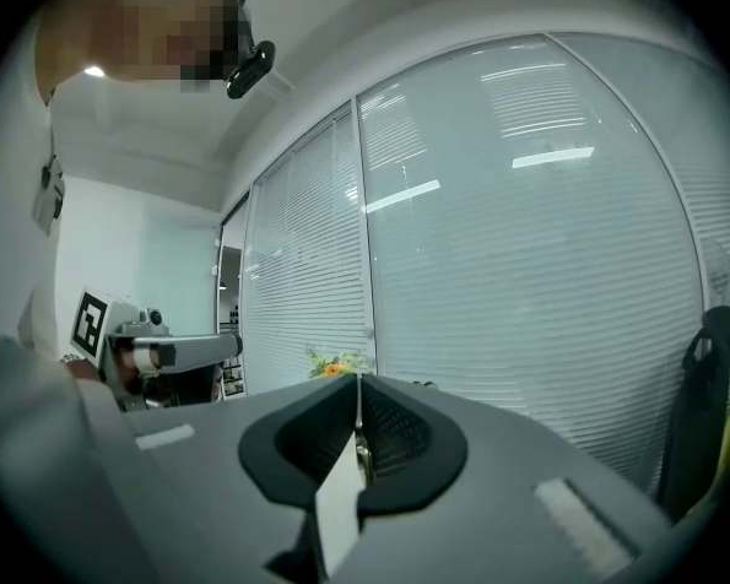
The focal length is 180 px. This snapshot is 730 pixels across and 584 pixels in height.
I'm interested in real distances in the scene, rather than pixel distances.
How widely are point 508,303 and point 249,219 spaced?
5.592ft

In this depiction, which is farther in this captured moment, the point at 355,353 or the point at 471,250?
the point at 355,353

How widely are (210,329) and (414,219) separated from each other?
2266mm

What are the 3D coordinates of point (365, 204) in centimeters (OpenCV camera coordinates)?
(0.1, -34.3, 68.0)

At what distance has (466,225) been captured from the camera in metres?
0.477

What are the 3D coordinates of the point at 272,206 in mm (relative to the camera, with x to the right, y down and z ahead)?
(-632, -586, 1120)

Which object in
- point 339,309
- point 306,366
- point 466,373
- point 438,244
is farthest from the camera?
point 306,366

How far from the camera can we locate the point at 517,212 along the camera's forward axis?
0.396 meters

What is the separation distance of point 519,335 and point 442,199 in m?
0.446

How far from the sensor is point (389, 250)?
61.5 centimetres

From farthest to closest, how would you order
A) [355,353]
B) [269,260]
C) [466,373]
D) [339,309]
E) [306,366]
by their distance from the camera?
[269,260]
[306,366]
[339,309]
[355,353]
[466,373]

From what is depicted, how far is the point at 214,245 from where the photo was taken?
1.804 m

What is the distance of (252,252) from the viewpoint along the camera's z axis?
3.990 feet

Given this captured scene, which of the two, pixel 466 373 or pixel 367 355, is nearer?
pixel 466 373

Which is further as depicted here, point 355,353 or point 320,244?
point 320,244

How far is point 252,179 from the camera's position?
53.01 inches

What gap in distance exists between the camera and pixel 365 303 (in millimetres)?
631

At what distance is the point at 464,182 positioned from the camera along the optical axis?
1.568 ft

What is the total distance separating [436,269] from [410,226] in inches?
6.60

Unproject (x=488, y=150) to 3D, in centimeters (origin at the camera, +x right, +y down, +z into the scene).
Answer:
(39.0, -43.6, 42.7)

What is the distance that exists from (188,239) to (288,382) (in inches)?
80.63

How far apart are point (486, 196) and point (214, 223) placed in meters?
2.653

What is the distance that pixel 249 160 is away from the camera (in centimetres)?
151.1
